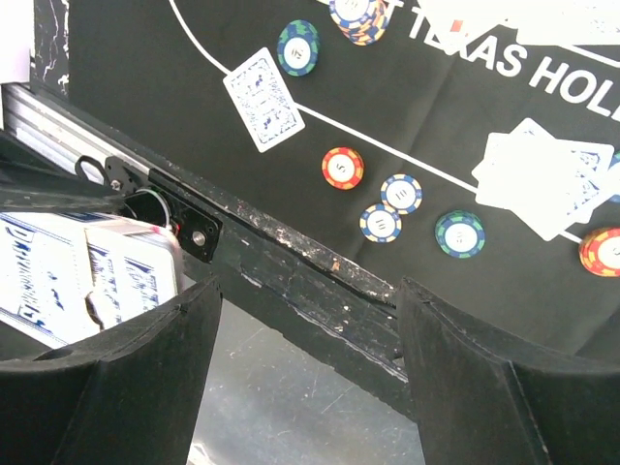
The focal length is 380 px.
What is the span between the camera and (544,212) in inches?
12.76

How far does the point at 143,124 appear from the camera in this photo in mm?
482

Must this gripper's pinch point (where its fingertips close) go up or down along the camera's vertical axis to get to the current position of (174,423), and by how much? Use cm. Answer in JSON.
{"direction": "down", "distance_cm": 3.0}

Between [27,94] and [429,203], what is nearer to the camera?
[429,203]

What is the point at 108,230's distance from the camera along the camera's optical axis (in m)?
0.13

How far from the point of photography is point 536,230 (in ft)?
1.09

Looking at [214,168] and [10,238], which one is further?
[214,168]

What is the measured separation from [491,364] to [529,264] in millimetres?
324

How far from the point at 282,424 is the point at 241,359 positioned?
12.3 cm

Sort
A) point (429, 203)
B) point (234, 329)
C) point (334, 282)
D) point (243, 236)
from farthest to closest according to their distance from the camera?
point (234, 329) → point (243, 236) → point (334, 282) → point (429, 203)

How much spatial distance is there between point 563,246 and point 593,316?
7.3cm

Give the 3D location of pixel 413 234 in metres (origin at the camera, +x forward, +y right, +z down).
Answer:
(0.385, 0.104, -0.002)

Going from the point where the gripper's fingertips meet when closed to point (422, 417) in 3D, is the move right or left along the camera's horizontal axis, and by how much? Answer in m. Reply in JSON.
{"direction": "right", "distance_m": 0.035}

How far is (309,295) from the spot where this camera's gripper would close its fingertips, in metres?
0.33

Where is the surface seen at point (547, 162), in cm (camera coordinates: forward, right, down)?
(31.0, 19.6, -6.1)

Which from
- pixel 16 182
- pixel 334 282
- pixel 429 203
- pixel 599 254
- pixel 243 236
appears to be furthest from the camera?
pixel 243 236

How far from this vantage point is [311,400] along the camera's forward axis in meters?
0.54

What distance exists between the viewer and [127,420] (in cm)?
7.4

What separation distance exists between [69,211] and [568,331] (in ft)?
1.34

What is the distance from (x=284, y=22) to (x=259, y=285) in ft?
1.00

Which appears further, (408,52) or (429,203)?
(429,203)

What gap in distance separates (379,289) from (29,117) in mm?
580

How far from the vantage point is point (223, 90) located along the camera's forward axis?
16.38 inches

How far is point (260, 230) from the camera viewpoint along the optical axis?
47.5 cm

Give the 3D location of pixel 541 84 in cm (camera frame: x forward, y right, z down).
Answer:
(29.6, 18.2, -11.9)

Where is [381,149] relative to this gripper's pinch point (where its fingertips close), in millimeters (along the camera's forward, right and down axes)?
(218, 70, -104)

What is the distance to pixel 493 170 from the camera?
1.087 feet
